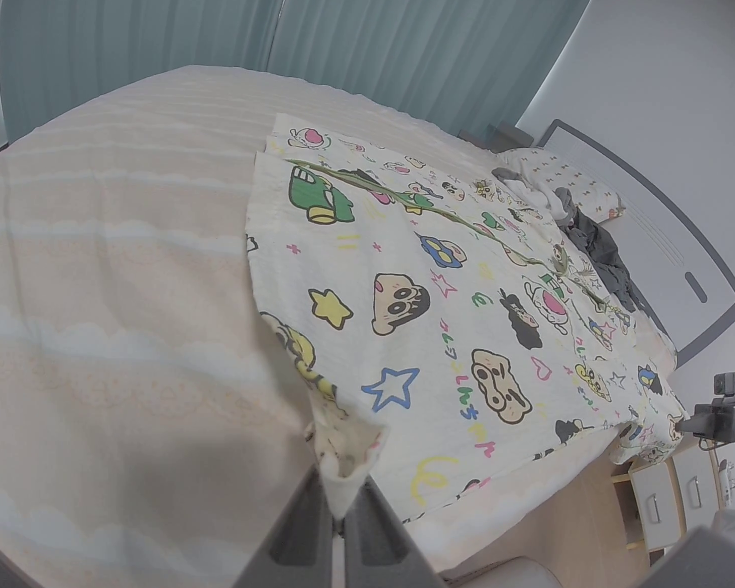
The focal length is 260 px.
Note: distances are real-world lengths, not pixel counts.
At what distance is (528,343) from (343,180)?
0.682 feet

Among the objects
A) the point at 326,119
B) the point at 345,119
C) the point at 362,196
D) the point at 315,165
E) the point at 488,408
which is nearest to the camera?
the point at 488,408

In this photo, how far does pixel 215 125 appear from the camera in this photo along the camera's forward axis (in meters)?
0.278

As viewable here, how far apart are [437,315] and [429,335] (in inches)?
0.78

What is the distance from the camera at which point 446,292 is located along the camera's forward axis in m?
0.178

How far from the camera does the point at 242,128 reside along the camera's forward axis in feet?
0.968

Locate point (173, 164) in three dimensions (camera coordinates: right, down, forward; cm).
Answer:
(-16.6, -12.1, 18.4)

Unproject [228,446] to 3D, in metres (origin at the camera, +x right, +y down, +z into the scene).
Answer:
(-0.049, 0.054, 0.075)

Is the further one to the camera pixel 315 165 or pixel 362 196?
pixel 315 165

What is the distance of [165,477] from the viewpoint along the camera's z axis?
0.192 ft

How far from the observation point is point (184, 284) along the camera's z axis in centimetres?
11.0

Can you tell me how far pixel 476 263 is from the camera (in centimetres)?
23.1

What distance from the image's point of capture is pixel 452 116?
155.1cm

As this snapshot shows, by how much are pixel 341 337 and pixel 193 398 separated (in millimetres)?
66

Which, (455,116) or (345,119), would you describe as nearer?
(345,119)

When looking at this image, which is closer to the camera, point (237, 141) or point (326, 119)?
point (237, 141)

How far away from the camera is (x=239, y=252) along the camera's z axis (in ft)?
0.456

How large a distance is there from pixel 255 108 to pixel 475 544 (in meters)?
0.606

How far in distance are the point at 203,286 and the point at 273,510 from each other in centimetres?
10.5

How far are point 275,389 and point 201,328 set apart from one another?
0.043 m

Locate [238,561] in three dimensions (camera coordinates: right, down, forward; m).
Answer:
(-0.041, 0.088, 0.053)

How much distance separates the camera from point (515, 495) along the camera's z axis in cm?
11.2

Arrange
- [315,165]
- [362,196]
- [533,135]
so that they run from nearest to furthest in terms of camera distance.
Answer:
[362,196] → [315,165] → [533,135]
